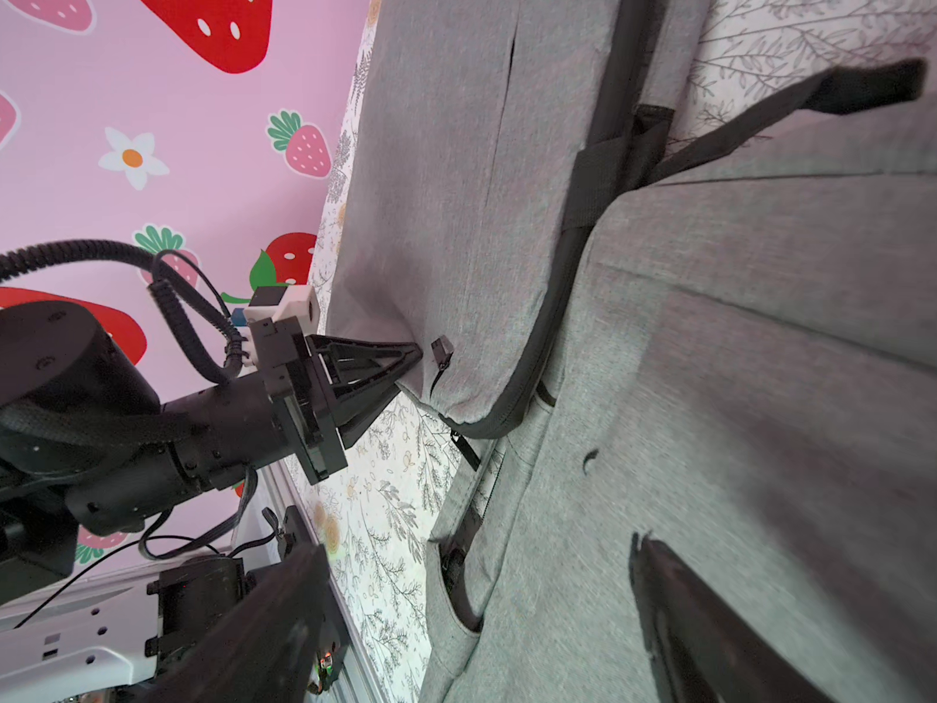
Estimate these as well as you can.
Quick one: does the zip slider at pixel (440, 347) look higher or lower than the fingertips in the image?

In the image, the zip slider at pixel (440, 347) appears higher than the fingertips.

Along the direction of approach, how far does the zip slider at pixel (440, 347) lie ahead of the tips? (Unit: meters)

Approx. 0.165 m.

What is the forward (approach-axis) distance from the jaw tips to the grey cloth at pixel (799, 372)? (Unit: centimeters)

Around 2.9 cm forward.

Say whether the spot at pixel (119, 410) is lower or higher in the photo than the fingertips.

The spot at pixel (119, 410) is higher in the photo.

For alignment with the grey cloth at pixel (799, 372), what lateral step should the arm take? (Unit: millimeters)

It's 85 mm to the right.

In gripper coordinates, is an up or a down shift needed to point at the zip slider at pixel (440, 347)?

Go down.

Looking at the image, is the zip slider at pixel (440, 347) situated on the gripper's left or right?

My answer: left.

